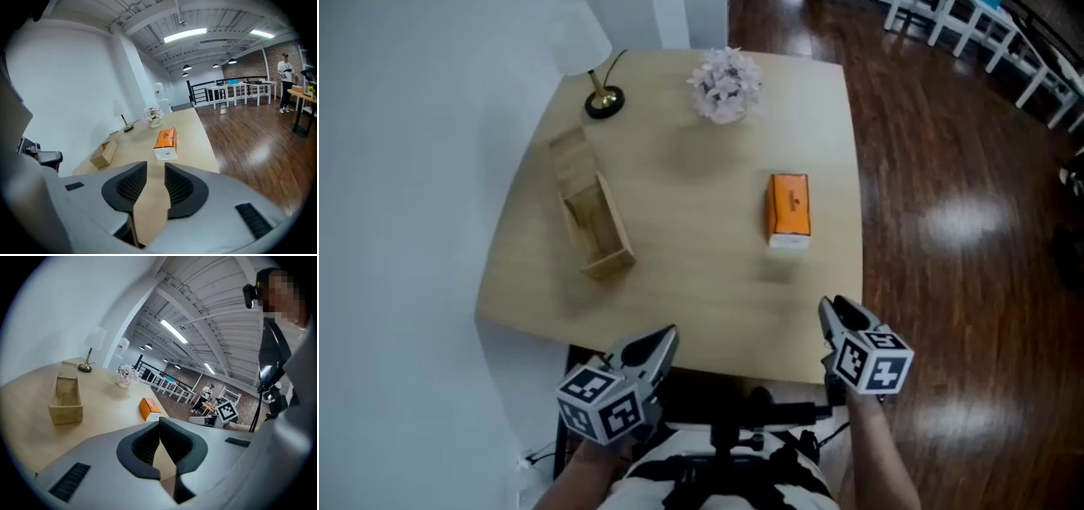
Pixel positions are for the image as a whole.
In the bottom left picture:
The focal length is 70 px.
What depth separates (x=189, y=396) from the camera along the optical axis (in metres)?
4.265

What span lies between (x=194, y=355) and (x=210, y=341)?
215.6cm

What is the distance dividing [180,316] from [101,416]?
3086mm

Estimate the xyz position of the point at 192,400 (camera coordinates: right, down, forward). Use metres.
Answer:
(2.257, 1.287, 4.785)

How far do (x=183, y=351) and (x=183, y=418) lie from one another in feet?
12.051

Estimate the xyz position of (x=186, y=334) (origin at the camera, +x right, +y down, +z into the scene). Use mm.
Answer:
(1197, -2085, 2883)

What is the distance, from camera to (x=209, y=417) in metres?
0.239

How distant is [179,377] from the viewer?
4.969 meters

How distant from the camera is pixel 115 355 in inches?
63.18

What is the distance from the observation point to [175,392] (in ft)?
15.333

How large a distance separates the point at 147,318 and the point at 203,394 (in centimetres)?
446.8

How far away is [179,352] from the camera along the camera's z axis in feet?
14.749

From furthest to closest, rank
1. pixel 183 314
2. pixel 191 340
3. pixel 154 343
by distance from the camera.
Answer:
pixel 154 343 > pixel 191 340 > pixel 183 314

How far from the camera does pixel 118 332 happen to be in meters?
1.003

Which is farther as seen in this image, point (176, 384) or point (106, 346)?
point (176, 384)

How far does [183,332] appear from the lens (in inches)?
110.79

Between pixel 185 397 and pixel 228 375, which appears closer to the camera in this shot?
pixel 228 375
